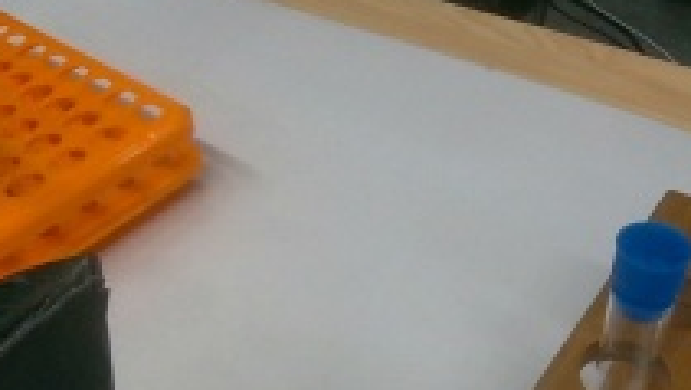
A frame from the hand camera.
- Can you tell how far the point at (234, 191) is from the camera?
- Roughly 38.3 cm.
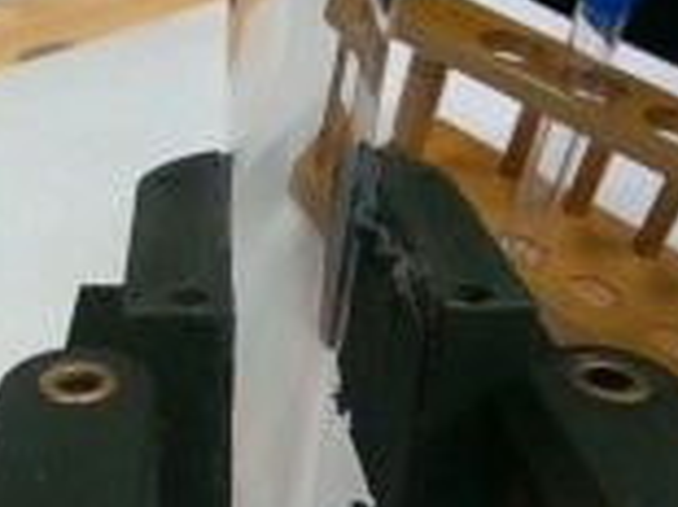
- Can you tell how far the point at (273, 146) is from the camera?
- Roughly 7.3 cm.
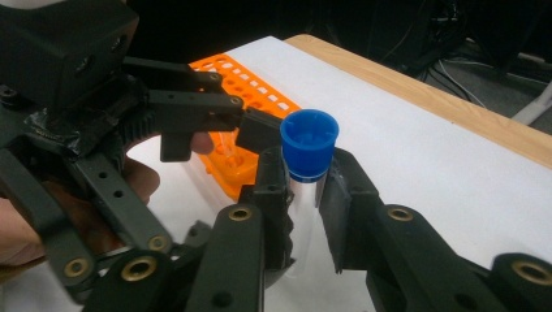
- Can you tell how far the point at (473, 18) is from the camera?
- Roughly 166.7 cm.
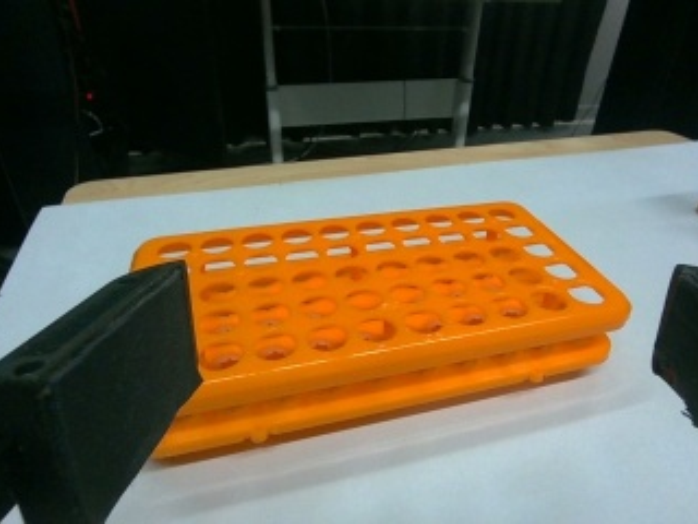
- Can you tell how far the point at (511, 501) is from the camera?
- Roughly 19.6 cm.
